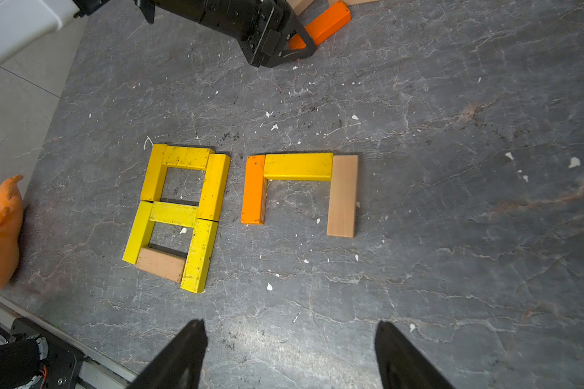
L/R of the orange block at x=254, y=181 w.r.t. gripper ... left
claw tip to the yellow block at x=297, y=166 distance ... 22.3 cm
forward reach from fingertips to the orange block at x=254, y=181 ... 23.0 cm
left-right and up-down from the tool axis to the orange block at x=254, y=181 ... left by 5.4 cm, down by 3.8 cm
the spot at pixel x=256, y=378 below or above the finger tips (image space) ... below
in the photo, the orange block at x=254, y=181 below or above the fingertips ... above
